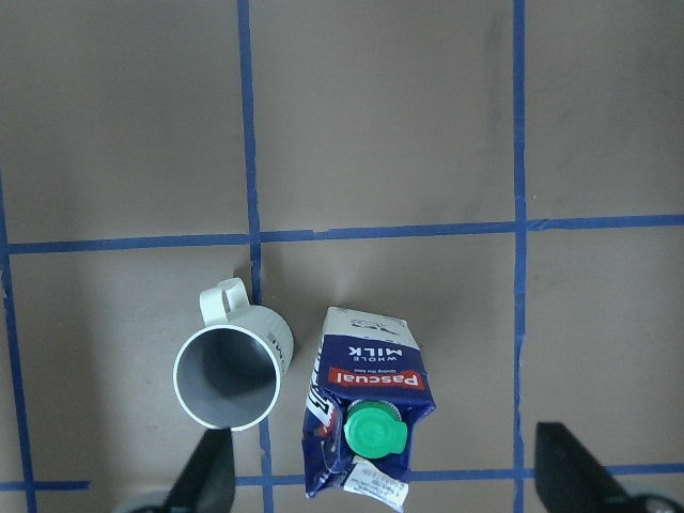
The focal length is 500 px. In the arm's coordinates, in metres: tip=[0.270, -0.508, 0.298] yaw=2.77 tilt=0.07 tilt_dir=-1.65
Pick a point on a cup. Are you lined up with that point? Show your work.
Cup: pixel (231, 366)
Spot straight below the gripper: (365, 304)
Error right in the image: about -0.127 m
Error up in the image: about -0.056 m
Image right, in the arm's axes = (cos(yaw), sin(yaw)) = (cos(2.77), sin(2.77)) = (-0.932, 0.363)
Image up, in the arm's axes = (-sin(yaw), cos(yaw)) = (-0.363, -0.932)
Move = error right * image right + error up * image up = -0.127 * (-0.932, 0.363) + (-0.056) * (-0.363, -0.932) = (0.139, 0.006) m
Goal = tip + move = (0.270, -0.508) + (0.139, 0.006) = (0.409, -0.502) m
Length of the move = sqrt(0.139^2 + 0.006^2) = 0.139 m
Lined up (within 0.02 m)? 0.139 >= 0.02, so no
